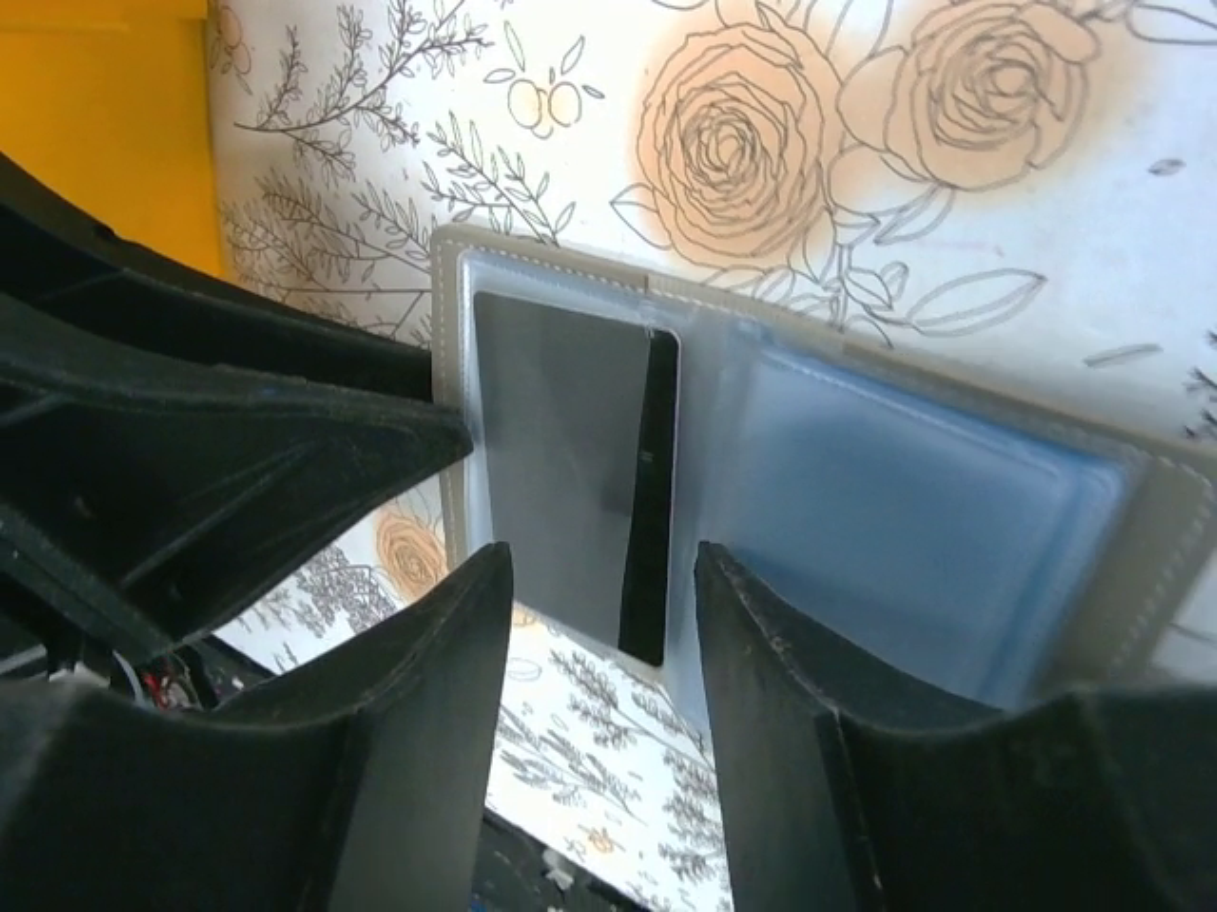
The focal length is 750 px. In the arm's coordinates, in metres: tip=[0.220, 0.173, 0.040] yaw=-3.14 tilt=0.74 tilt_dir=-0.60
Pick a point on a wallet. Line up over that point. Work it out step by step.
Wallet: pixel (1003, 542)
Where the gripper would land: (660, 519)
Gap right in the image ≈ 0.066 m
Gap up in the image ≈ 0.023 m, after correcting for the viewing angle (in raw pixels, the point is below the landing spot)
Image right, in the arm's axes = (cos(yaw), sin(yaw)) = (cos(-3.14), sin(-3.14)) = (-1.000, -0.002)
Image up, in the arm's axes = (-sin(yaw), cos(yaw)) = (0.002, -1.000)
Move = gap right × image right + gap up × image up = 0.066 × (-1.000, -0.002) + 0.023 × (0.002, -1.000) = (-0.066, -0.023) m
Target = tip + move = (0.220, 0.173) + (-0.066, -0.023) = (0.154, 0.150) m
Distance to move = √((-0.066)² + (-0.023)²) = 0.070 m
Already lined up (within 0.02 m)? 0.070 ≥ 0.02, so no
